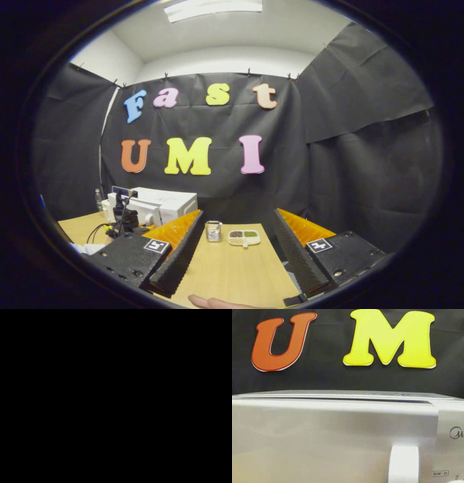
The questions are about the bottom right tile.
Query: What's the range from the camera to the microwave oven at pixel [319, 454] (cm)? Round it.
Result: about 15 cm
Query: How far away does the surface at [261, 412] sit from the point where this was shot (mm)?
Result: about 166 mm
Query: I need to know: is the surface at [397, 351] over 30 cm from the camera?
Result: yep
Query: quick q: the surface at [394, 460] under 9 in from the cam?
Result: yep
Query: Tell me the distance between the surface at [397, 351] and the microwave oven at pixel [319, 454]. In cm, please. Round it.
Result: about 55 cm
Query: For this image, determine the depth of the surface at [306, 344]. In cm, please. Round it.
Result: about 66 cm
